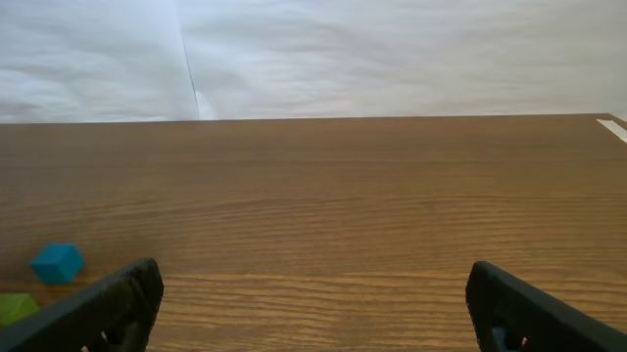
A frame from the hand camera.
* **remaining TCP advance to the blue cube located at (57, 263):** 14.8 cm.
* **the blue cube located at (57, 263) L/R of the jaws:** Left.
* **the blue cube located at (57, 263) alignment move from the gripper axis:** Left: 24.3 cm, then down: 13.8 cm.
